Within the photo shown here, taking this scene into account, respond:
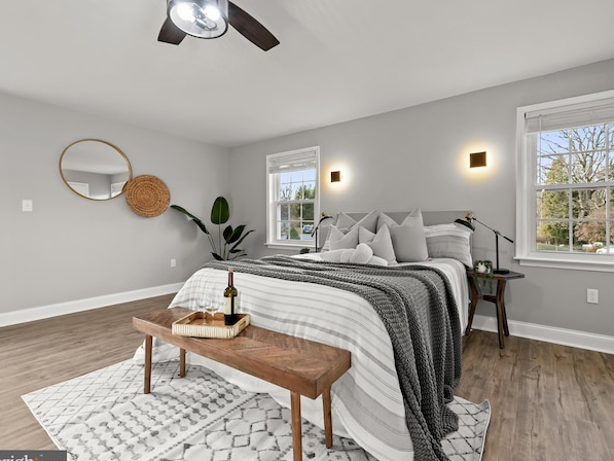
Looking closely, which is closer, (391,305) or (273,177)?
(391,305)

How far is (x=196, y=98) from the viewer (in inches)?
137

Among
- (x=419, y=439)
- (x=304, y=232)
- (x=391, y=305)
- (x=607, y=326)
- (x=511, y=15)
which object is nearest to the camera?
(x=419, y=439)

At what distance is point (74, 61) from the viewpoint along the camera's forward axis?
2.71 meters

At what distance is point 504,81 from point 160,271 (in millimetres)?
4932

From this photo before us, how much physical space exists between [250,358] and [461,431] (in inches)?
45.1

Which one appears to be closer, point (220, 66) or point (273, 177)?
point (220, 66)

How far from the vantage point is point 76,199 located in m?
4.02

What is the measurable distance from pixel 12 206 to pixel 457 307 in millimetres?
4477

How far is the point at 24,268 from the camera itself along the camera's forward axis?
11.9 feet

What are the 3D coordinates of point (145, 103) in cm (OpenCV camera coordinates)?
(-181, -143, 366)

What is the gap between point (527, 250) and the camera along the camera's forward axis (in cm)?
300

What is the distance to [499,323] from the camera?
2.66m

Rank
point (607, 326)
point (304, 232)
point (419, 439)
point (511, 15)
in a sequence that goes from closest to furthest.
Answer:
point (419, 439) < point (511, 15) < point (607, 326) < point (304, 232)

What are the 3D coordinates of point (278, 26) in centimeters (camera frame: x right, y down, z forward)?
(-20, -142, 222)

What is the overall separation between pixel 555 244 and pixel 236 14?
324cm

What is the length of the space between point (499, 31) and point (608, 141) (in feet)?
4.83

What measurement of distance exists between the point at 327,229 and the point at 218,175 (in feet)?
8.19

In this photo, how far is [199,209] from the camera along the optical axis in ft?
17.6

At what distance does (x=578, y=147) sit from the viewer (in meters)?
2.83

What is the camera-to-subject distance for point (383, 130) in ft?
12.6

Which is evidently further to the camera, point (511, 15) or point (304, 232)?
point (304, 232)

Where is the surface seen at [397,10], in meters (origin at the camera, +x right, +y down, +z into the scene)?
(0.58, -1.40, 2.02)
